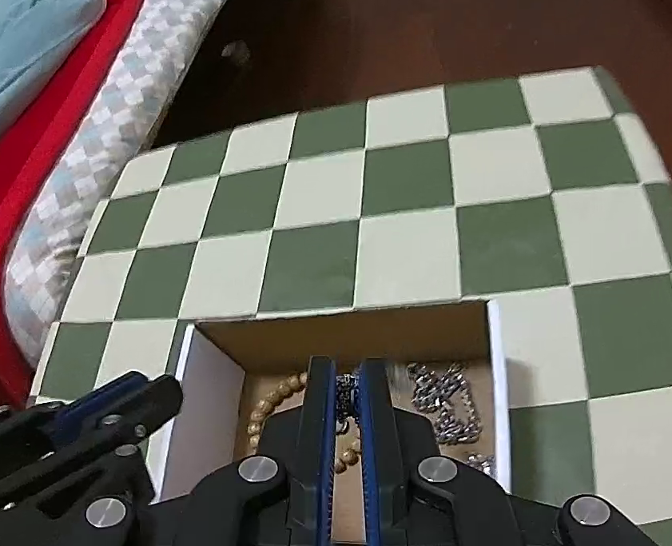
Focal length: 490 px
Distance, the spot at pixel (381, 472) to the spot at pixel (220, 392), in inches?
9.9
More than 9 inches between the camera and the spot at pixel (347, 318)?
Yes
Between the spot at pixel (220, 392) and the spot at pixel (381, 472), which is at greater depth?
spot at pixel (220, 392)
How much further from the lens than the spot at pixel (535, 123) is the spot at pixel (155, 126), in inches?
12.8
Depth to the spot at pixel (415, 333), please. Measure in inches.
11.0
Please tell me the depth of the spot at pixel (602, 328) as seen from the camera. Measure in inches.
11.2
